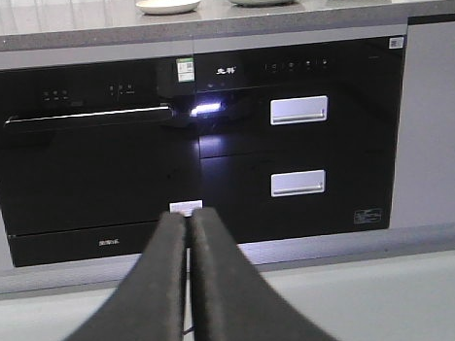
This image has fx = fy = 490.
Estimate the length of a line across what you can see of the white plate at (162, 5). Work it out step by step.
Physical span ≈ 17.8 cm
Edge pixels: (137, 5), (195, 5)
Span in the image = 195 - 137 = 58 px
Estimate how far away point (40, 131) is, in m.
1.323
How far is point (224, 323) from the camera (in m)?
0.072
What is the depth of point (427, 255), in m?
1.586
